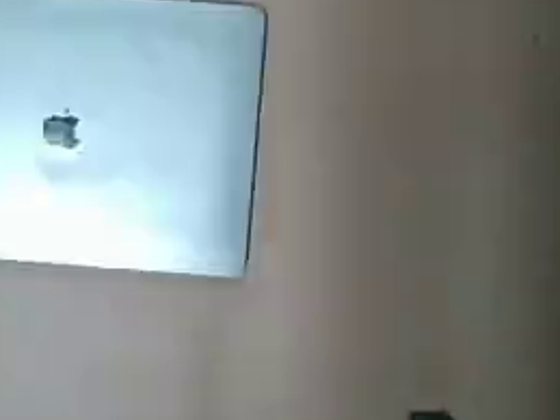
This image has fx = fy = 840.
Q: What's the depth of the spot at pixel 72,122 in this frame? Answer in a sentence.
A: The spot at pixel 72,122 is at a depth of 651 mm.
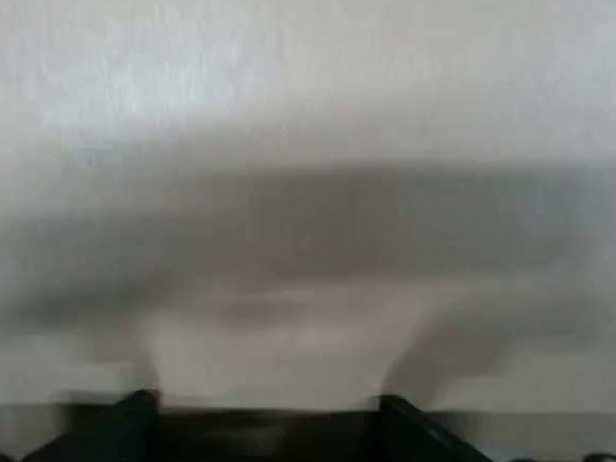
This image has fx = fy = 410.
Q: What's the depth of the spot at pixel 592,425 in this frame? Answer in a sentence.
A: The spot at pixel 592,425 is at a depth of 130 mm.
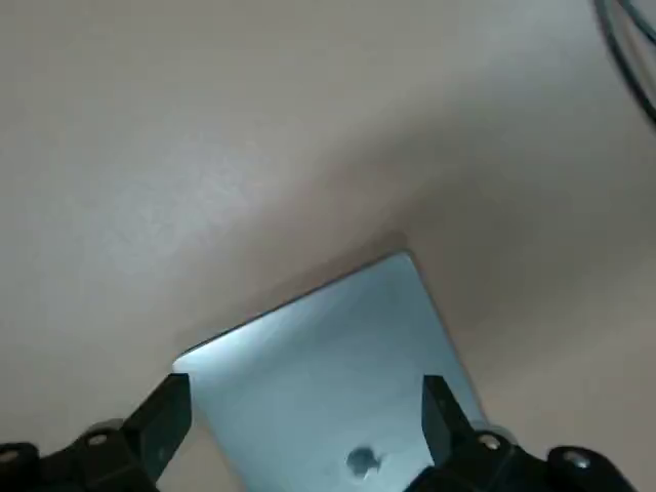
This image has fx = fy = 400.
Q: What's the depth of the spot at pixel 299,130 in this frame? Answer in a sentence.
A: The spot at pixel 299,130 is at a depth of 309 mm.
